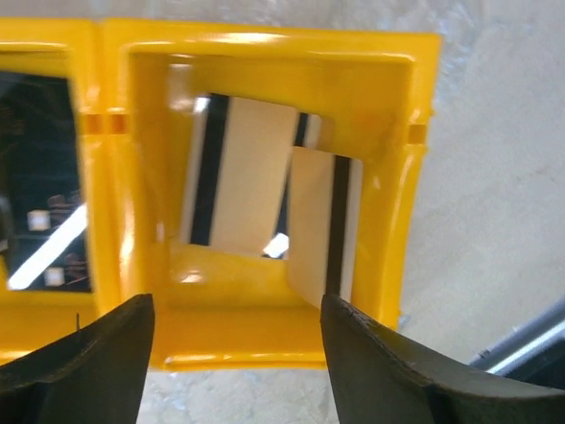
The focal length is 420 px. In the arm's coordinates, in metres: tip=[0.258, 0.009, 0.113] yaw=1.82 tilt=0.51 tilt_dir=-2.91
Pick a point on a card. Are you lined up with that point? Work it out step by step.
Card: at (326, 174)
Spot straight below the gripper: (237, 229)
Offset right in the image ≈ 0.045 m
Offset up in the image ≈ 0.036 m
Image right, in the arm's axes = (cos(yaw), sin(yaw)) = (cos(1.82), sin(1.82)) = (-0.247, 0.969)
Image up, in the arm's axes = (-sin(yaw), cos(yaw)) = (-0.969, -0.247)
Move = offset right × image right + offset up × image up = 0.045 × (-0.247, 0.969) + 0.036 × (-0.969, -0.247) = (-0.046, 0.035) m
New position = tip + move = (0.258, 0.009) + (-0.046, 0.035) = (0.212, 0.044) m
Length of the move = √((-0.046)² + 0.035²) = 0.058 m
Lined up (within 0.02 m)? 0.058 ≥ 0.02, so no
